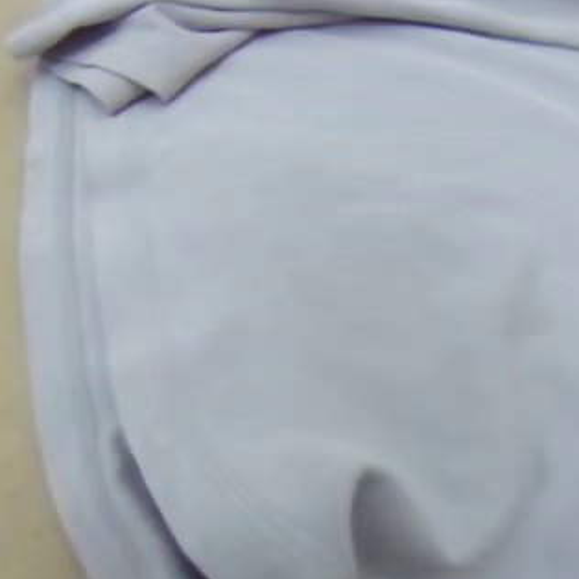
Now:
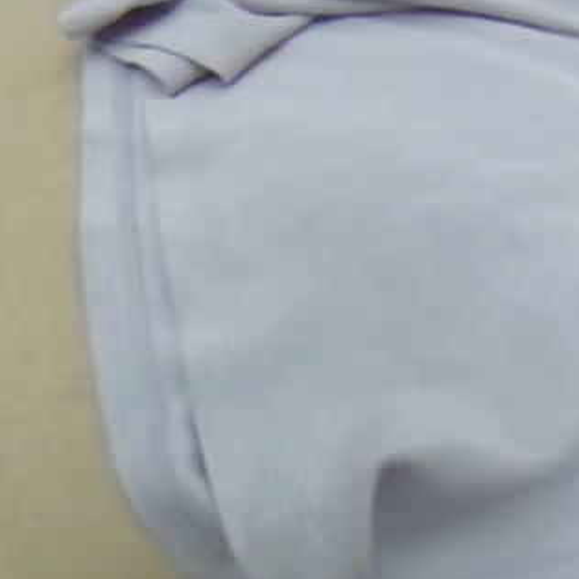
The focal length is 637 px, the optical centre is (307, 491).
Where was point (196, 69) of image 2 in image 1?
[135, 88]
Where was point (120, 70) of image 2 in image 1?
[65, 91]
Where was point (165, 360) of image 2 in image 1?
[93, 379]
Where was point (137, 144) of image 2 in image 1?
[76, 166]
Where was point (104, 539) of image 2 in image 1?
[34, 552]
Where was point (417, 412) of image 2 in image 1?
[334, 427]
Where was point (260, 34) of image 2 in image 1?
[199, 51]
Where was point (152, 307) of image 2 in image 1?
[83, 327]
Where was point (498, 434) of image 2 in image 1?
[415, 448]
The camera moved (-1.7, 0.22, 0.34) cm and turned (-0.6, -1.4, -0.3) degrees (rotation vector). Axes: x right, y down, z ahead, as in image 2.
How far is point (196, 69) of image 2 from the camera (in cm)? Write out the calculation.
In image 1: (135, 88)
Lens distortion: too large to triangulate
Estimated depth ≈ 18.9 cm
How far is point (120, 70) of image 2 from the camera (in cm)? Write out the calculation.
In image 1: (65, 91)
Lens distortion: too large to triangulate
Estimated depth ≈ 19.7 cm
